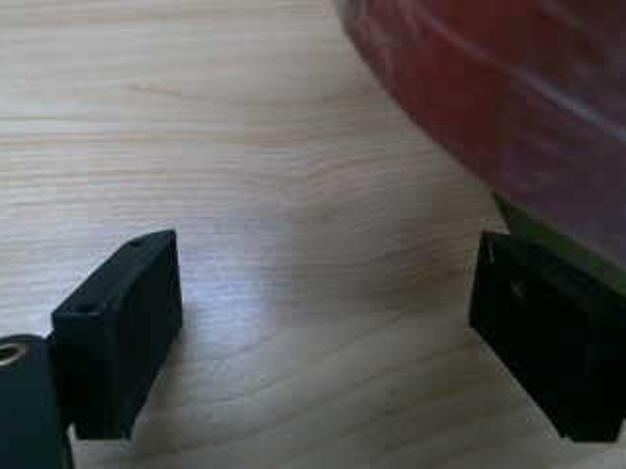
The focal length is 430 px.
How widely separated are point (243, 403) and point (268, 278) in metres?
0.033

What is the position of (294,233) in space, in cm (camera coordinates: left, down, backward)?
(0.6, 0.0, -12.4)

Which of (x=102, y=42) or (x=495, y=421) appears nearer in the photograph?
(x=495, y=421)

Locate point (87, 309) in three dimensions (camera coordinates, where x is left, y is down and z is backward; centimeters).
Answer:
(3.5, 1.2, -6.3)

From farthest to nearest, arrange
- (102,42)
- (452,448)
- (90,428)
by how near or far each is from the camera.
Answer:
1. (102,42)
2. (452,448)
3. (90,428)

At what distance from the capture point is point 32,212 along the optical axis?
11.4 cm

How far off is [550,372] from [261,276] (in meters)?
0.069

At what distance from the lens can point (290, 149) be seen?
0.140 m

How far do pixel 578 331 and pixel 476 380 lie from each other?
1.84 inches

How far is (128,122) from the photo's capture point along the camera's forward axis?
135mm

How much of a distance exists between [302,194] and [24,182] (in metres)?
0.082

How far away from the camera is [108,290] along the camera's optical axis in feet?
0.217

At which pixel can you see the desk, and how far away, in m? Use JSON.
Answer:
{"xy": [65, 126], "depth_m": 0.131}

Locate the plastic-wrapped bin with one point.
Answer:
[554, 126]

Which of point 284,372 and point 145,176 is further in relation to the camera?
point 145,176

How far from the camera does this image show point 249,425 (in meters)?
0.096

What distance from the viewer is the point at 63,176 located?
0.121 metres

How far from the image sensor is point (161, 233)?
8.9cm

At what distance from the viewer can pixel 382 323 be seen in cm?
11.4
